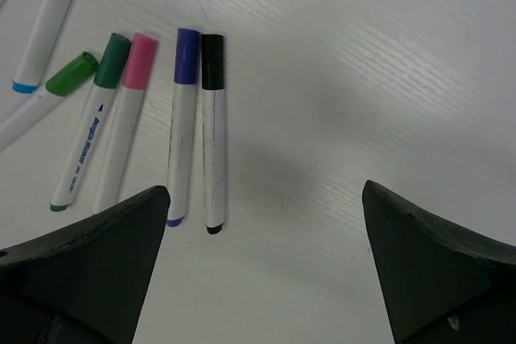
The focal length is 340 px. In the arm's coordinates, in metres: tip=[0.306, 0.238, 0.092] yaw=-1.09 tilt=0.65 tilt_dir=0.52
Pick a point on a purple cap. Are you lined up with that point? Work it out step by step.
Purple cap: at (185, 72)
Where the gripper would land if lowered straight down: (271, 156)
Offset right in the image ≈ -0.047 m
Offset up in the image ≈ 0.051 m
Image right, in the arm's axes = (cos(yaw), sin(yaw)) = (cos(-1.09), sin(-1.09)) = (0.462, -0.887)
Image up, in the arm's axes = (-sin(yaw), cos(yaw)) = (0.887, 0.462)
Move = offset right · image right + offset up · image up = -0.047 · (0.462, -0.887) + 0.051 · (0.887, 0.462) = (0.024, 0.065) m
Goal = tip + move = (0.306, 0.238) + (0.024, 0.065) = (0.330, 0.303) m
Length of the move = √(0.024² + 0.065²) = 0.069 m
Lined up (within 0.02 m)? 0.069 ≥ 0.02, so no
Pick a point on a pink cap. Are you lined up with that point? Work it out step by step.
Pink cap: at (140, 63)
Where the gripper would land if lowered straight down: (271, 156)
Offset right in the image ≈ -0.073 m
Offset up in the image ≈ 0.057 m
Image right, in the arm's axes = (cos(yaw), sin(yaw)) = (cos(-1.09), sin(-1.09)) = (0.462, -0.887)
Image up, in the arm's axes = (-sin(yaw), cos(yaw)) = (0.887, 0.462)
Move = offset right · image right + offset up · image up = -0.073 · (0.462, -0.887) + 0.057 · (0.887, 0.462) = (0.017, 0.091) m
Goal = tip + move = (0.306, 0.238) + (0.017, 0.091) = (0.323, 0.329) m
Length of the move = √(0.017² + 0.091²) = 0.093 m
Lined up (within 0.02 m)? 0.093 ≥ 0.02, so no
